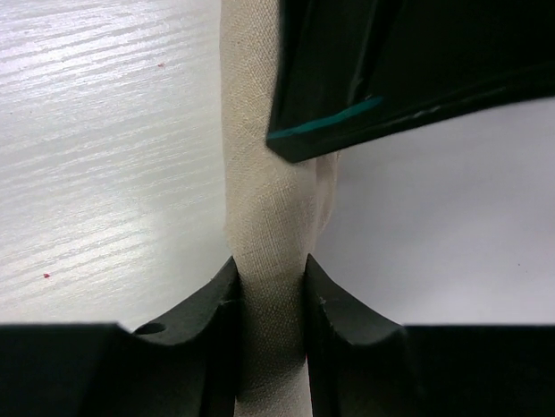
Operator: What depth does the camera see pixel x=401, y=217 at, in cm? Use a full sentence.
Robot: In camera coordinates, pixel x=401, y=217 has a depth of 17.2 cm.
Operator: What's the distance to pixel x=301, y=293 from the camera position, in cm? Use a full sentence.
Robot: In this image, the depth of pixel x=301, y=293 is roughly 11.7 cm.
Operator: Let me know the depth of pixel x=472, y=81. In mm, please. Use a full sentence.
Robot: The distance from the camera to pixel x=472, y=81 is 66 mm.
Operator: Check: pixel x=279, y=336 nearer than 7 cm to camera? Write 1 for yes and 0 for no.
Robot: 0
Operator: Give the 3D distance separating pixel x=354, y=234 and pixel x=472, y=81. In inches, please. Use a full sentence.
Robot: The segment joining pixel x=354, y=234 and pixel x=472, y=81 has a length of 4.3 in.
